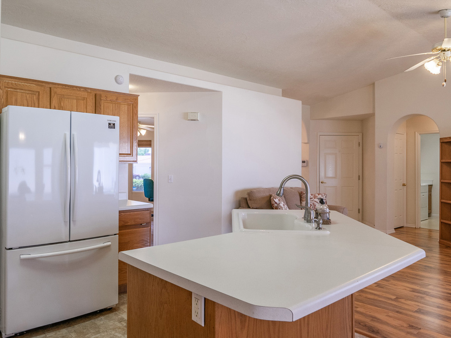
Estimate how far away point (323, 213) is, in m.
2.129
